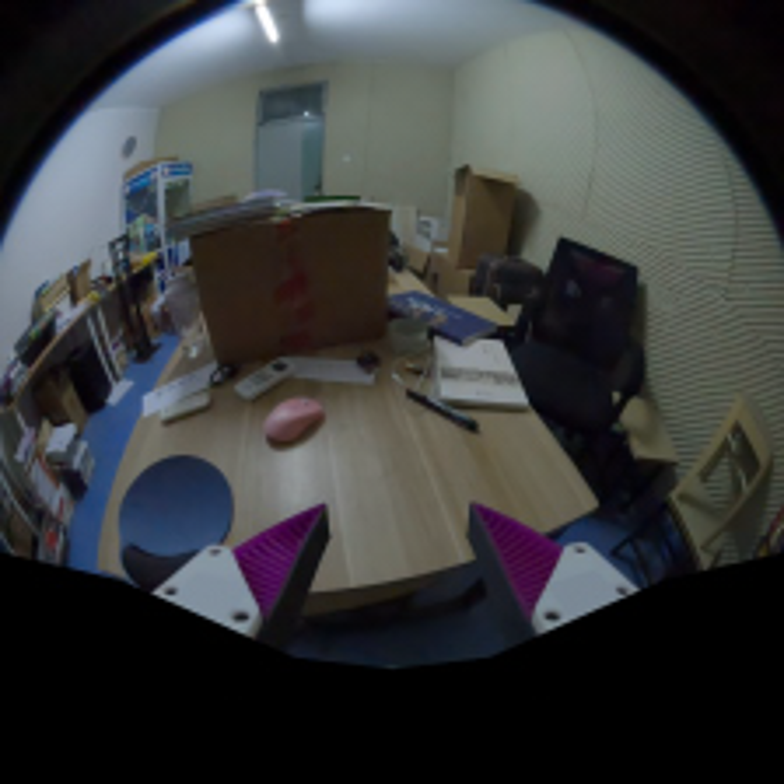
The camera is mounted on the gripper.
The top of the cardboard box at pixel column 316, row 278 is 297 millimeters above the table.
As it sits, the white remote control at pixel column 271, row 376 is 18 millimeters tall.
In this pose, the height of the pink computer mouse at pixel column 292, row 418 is 38 millimeters.
